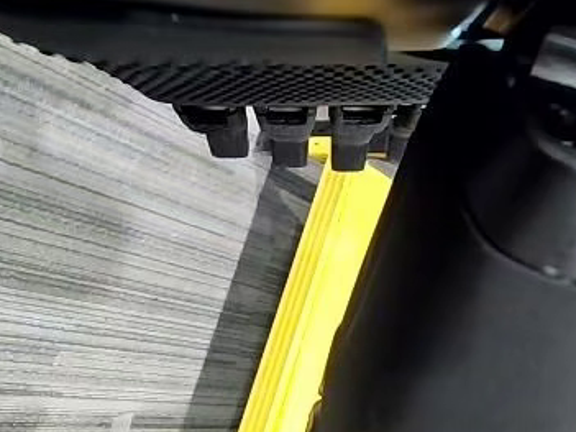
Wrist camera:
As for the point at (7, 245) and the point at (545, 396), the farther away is the point at (7, 245).
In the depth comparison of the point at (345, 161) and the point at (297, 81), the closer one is the point at (297, 81).
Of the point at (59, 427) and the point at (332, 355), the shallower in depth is the point at (332, 355).
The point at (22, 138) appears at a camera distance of 57.0 cm.
